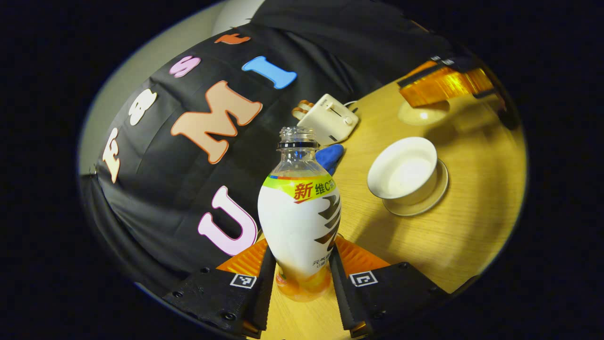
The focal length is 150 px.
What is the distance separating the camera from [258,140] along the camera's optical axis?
25.89 inches

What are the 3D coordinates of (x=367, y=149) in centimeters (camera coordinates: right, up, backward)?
(15.6, 5.5, -33.4)

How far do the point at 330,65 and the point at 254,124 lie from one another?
60.8 cm

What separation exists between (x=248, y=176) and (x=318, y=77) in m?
0.707

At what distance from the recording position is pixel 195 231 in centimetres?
50.6

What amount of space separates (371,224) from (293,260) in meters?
0.142

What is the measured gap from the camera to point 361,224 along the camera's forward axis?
0.200 m

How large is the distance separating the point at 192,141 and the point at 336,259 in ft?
2.336

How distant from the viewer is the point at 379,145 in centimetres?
30.2

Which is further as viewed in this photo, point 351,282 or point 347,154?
point 347,154

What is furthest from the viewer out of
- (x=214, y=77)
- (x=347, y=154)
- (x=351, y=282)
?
(x=214, y=77)

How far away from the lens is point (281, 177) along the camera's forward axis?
88 mm

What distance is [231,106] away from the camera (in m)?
0.611

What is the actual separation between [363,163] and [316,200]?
265mm

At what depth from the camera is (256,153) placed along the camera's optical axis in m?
0.650

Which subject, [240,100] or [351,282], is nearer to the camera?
[351,282]

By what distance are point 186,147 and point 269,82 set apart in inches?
21.57

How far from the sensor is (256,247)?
104 millimetres

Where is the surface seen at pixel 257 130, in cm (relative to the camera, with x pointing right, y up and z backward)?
(-20.6, 20.8, -66.2)

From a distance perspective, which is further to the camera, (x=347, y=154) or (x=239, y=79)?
(x=239, y=79)

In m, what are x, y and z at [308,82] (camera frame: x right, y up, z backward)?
(0.034, 0.545, -0.702)

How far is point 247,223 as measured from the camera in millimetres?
542

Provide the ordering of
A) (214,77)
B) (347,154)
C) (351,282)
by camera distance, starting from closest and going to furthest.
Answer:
(351,282)
(347,154)
(214,77)
